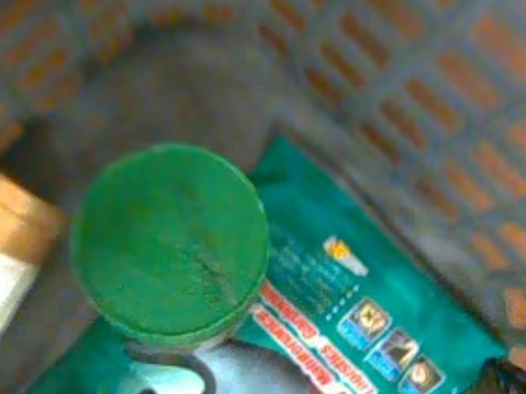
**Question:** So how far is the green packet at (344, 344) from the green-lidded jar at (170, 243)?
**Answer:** 4.3 inches

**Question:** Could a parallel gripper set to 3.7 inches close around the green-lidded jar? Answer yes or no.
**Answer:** yes

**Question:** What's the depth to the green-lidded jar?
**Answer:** 8.0 inches

